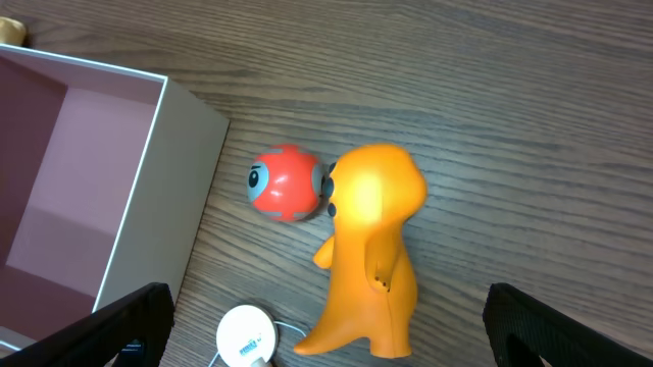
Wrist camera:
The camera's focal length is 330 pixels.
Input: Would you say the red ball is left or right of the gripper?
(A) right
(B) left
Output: B
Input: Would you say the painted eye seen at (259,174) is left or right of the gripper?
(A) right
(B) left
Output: B
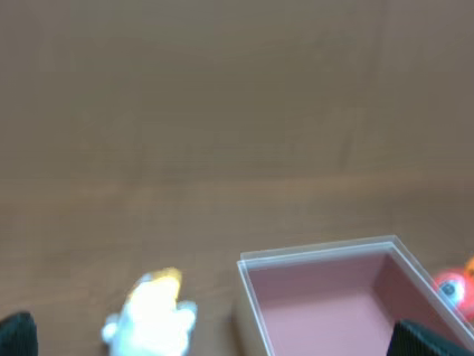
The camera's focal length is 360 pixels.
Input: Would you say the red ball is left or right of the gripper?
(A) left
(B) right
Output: B
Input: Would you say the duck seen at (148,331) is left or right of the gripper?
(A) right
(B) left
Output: B
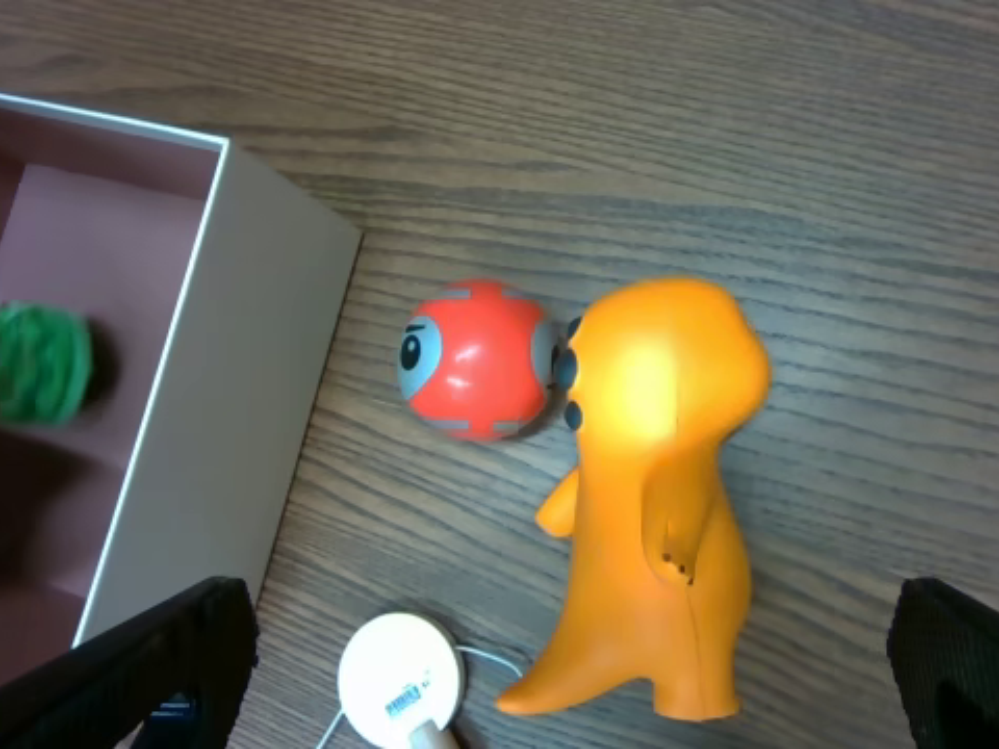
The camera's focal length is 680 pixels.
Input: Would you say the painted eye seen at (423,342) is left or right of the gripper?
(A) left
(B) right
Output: A
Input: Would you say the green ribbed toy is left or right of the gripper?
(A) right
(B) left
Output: B
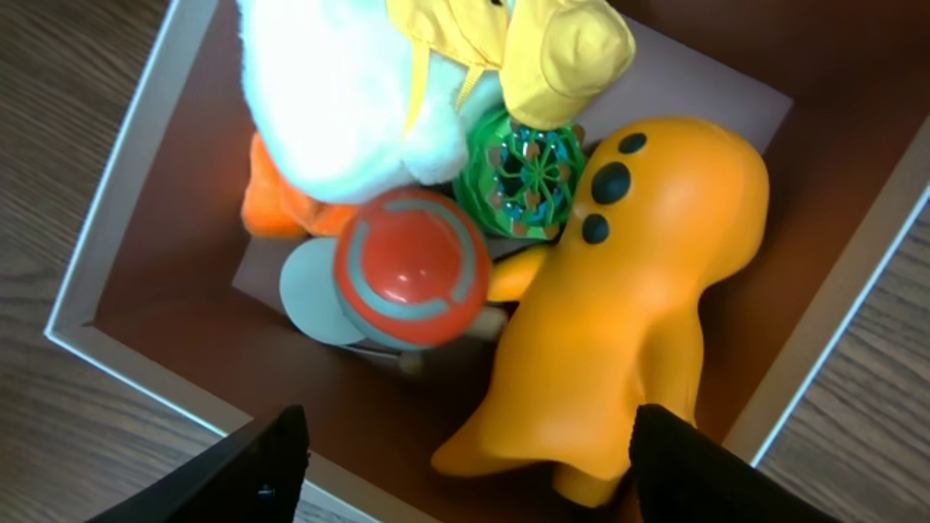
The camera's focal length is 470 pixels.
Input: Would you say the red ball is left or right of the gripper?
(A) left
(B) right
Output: A
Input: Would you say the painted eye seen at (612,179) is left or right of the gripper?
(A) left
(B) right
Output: B
